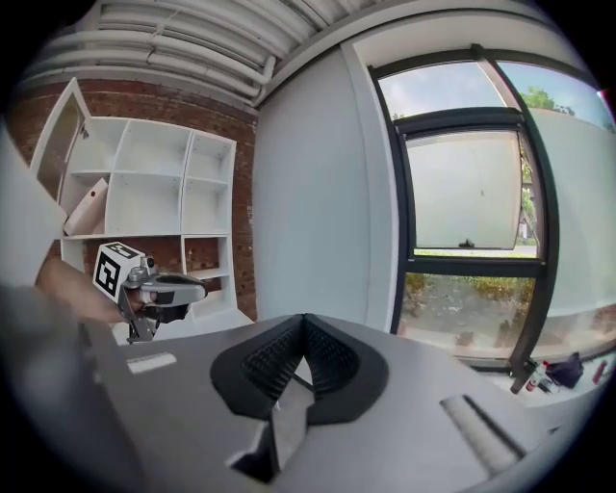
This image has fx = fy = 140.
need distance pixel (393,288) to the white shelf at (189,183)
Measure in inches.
50.4in
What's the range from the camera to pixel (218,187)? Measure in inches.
33.5in
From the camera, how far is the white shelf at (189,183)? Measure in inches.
27.7in
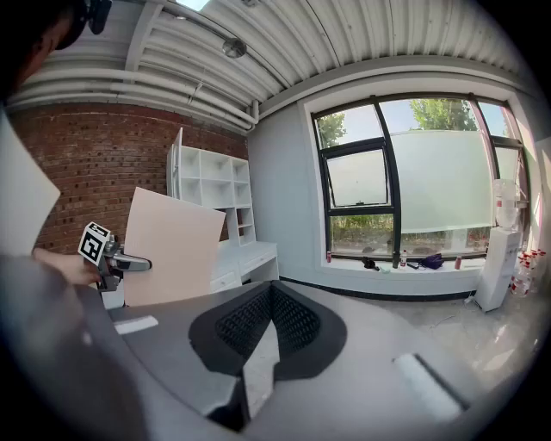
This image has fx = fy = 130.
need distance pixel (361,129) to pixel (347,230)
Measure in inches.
56.4in
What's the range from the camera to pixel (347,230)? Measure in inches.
67.3in
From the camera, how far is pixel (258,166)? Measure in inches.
80.4in
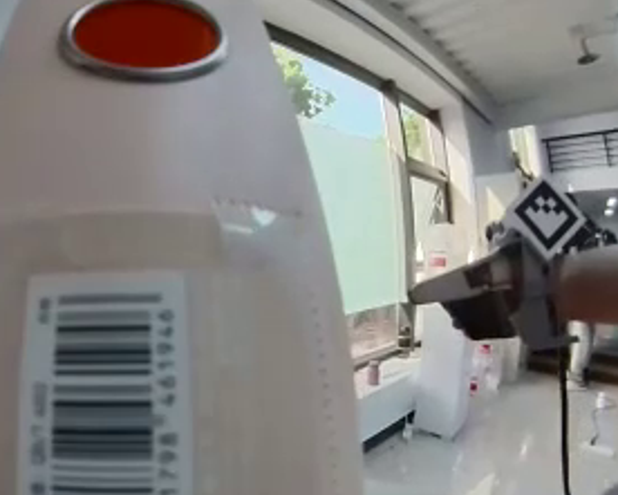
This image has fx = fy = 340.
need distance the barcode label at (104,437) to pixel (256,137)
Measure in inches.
3.1in
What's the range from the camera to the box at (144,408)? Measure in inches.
2.0in
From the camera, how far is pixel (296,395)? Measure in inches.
2.6in
